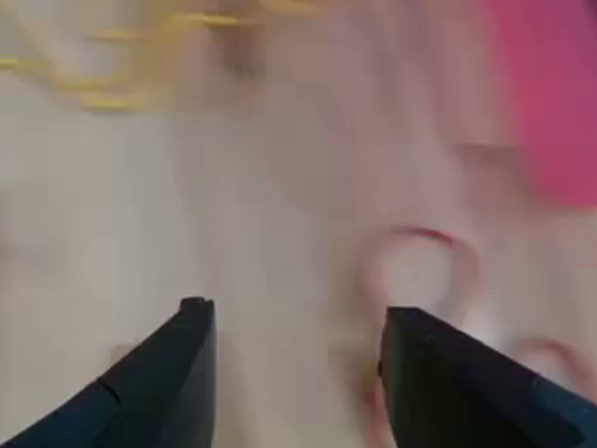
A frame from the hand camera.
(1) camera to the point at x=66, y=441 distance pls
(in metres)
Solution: 0.059m.
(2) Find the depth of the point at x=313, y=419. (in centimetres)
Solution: Roughly 21.0cm.
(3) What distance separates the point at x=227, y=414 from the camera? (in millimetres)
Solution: It's 207mm away.
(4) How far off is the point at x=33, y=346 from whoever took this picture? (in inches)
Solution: 7.9in or so.
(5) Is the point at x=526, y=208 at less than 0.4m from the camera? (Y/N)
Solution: Y
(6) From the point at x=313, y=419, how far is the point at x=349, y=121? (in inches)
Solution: ~4.1in
